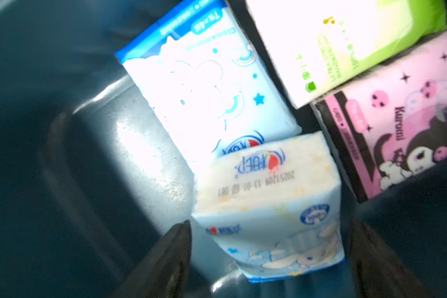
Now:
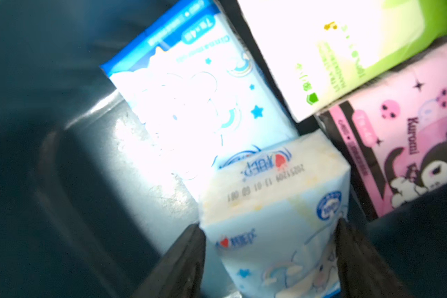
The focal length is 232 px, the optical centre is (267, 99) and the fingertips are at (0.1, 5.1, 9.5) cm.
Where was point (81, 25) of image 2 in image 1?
[96, 15]
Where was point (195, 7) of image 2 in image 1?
[204, 0]
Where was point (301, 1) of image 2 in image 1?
out of view
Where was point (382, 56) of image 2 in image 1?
[374, 50]
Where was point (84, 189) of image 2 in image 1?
[90, 170]
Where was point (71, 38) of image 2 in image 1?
[86, 26]
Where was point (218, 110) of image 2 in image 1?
[222, 97]
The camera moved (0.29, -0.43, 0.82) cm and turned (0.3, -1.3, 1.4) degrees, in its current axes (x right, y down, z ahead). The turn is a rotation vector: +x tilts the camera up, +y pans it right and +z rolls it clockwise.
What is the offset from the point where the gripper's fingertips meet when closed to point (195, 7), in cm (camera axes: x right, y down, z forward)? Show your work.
In image 1: (204, 0)
Lens distortion: small, but non-square pixels can throw off triangulation
Estimated depth ≈ 8.8 cm
Right of the camera ≈ -2.8 cm
Down from the camera ≈ -3.3 cm
Offset = (right, down, depth) − fingertips = (-2.8, -3.3, 8.8) − (0.1, 5.1, 9.5) = (-2.9, -8.4, -0.7) cm
Would closing now pinch that exact spot? no
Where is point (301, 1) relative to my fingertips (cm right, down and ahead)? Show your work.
In image 1: out of view, so can't triangulate
Estimated depth ≈ 8.0 cm
Right of the camera ≈ 1.2 cm
Down from the camera ≈ -3.2 cm
Offset = (right, down, depth) − fingertips = (1.2, -3.2, 8.0) − (0.1, 5.1, 9.5) = (1.1, -8.3, -1.5) cm
Would closing now pinch that exact spot? no
